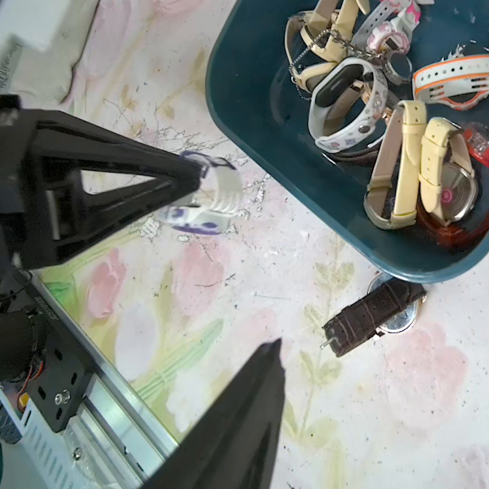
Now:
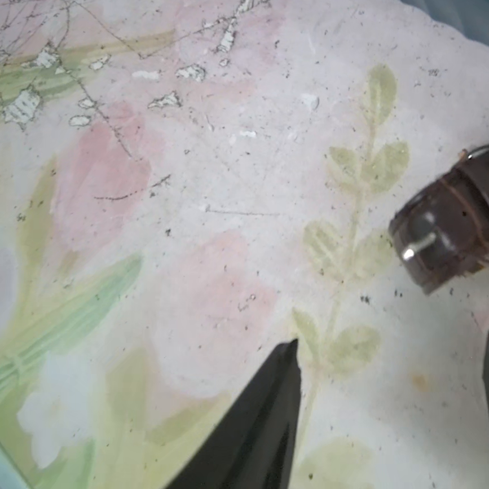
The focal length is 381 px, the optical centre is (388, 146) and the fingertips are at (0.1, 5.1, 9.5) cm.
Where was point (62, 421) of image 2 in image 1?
[189, 407]
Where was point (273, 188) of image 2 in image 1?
[287, 284]
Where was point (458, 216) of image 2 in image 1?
[360, 317]
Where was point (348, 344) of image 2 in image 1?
[327, 369]
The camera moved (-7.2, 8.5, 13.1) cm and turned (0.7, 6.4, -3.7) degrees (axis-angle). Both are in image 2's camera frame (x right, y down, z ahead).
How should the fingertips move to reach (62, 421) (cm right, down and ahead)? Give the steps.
Same point in image 1: (189, 407)
Lens distortion: small
Corrected for the turn = (189, 407) rotated by (-0.7, -6.4, 3.7) degrees = (111, 417)
Disparity in x = 111 - 62 = 49 px
Pixels from centre = 111 - 388 = -277 px
Depth = (focal length · move right - pixels from centre · move ahead) / disparity = (381 · (-7.2) - (-277) · 13.1) / 49 = (-2743.2 - (-3628.7)) / 49 = 885.5 / 49 = 18.1 cm
Right of the camera ≈ -15.5 cm
Down from the camera ≈ 12.2 cm
From the fingertips = (right, down, depth) - fingertips = (-15.5, 12.2, 18.1) - (0.1, 5.1, 9.5) = (-15.6, 7.1, 8.6) cm
Between the fingers? no
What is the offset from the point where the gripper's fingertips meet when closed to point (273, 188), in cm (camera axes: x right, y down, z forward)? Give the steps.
Same point in image 1: (287, 284)
Lens distortion: small, but non-square pixels can throw off triangulation
Depth ≈ 16.7 cm
Right of the camera ≈ -5.1 cm
Down from the camera ≈ 1.7 cm
From the fingertips = (right, down, depth) - fingertips = (-5.1, 1.7, 16.7) - (0.1, 5.1, 9.5) = (-5.2, -3.4, 7.2) cm
Between the fingers? no
